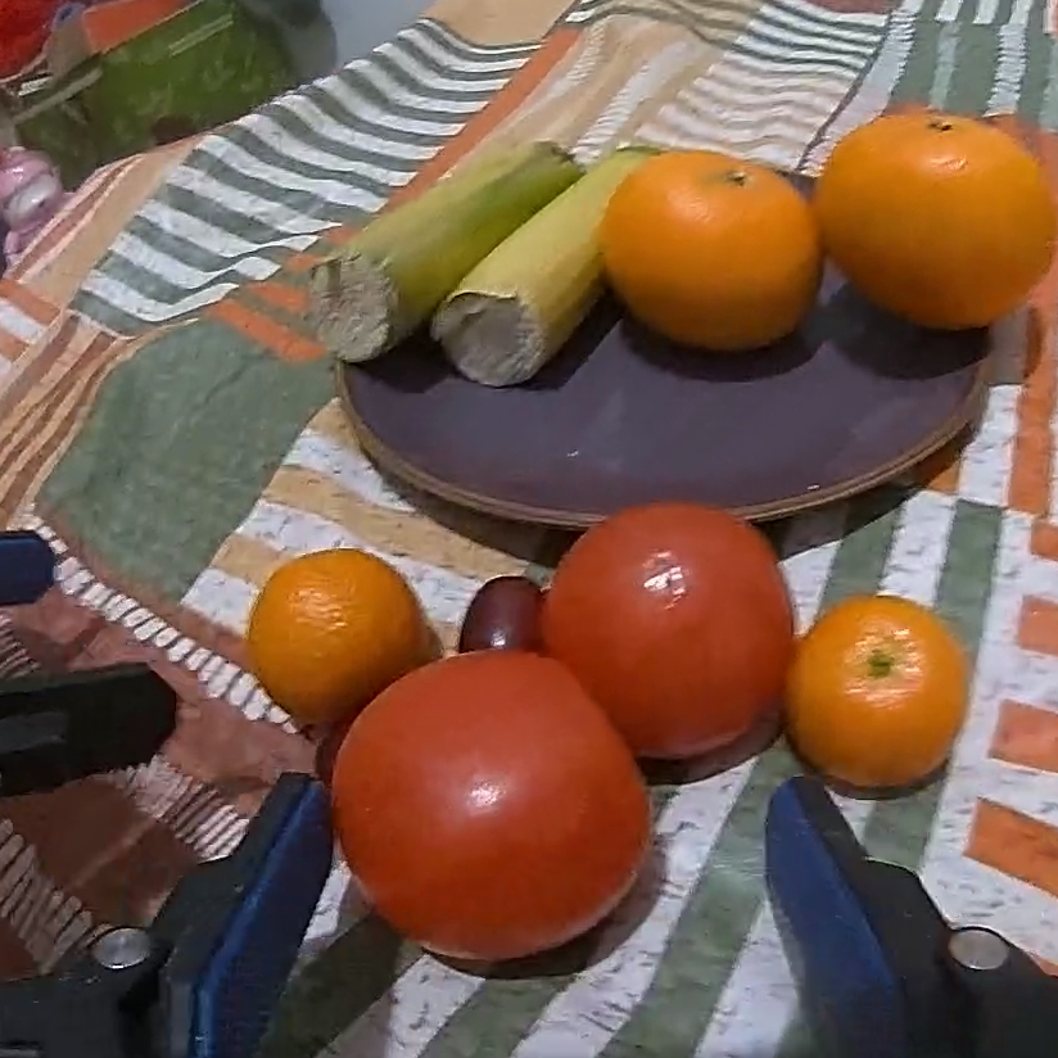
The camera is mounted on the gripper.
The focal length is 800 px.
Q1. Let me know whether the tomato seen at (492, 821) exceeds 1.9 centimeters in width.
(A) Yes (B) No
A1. (A) Yes

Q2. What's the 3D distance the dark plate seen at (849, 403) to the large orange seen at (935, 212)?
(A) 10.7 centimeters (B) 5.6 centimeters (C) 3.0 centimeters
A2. (B) 5.6 centimeters

